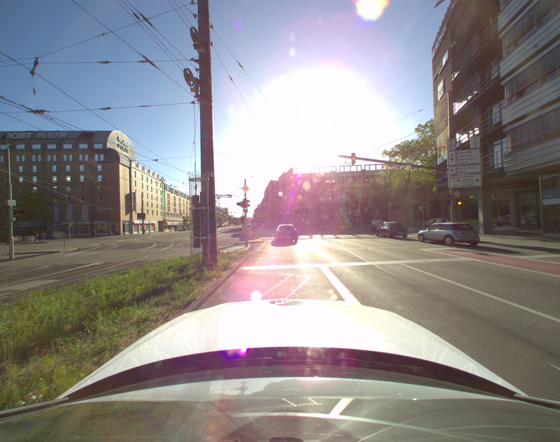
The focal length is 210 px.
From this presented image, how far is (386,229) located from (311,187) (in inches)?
2050

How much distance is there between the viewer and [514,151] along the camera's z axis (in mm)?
13764

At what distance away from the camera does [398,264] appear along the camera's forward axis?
24.0ft

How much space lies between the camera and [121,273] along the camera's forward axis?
7404mm

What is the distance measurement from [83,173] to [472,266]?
255 feet

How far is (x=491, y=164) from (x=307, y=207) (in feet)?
177

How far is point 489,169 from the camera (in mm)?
18215

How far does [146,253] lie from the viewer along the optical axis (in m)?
13.7

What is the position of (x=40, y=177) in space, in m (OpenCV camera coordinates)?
(-63.63, -10.83, 54.75)

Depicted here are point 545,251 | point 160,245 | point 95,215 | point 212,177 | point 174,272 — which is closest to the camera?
point 174,272

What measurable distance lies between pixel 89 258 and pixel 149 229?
6952 centimetres

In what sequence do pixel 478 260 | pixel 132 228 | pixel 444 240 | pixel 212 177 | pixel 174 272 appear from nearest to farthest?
pixel 174 272, pixel 212 177, pixel 478 260, pixel 444 240, pixel 132 228

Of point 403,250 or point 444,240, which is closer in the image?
point 403,250

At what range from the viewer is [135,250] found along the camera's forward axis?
1592 cm

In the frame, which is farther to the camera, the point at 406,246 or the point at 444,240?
the point at 444,240

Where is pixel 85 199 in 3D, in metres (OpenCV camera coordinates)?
(-52.11, -5.15, 55.14)

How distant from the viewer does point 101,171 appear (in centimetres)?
5558

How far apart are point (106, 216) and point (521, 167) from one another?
2960 inches

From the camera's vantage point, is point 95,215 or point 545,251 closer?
point 545,251

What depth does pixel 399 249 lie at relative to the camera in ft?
36.1

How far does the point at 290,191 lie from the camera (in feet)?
241

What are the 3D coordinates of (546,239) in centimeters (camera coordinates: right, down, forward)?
(1568, 116, 1253)

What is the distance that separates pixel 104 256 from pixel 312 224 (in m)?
61.0
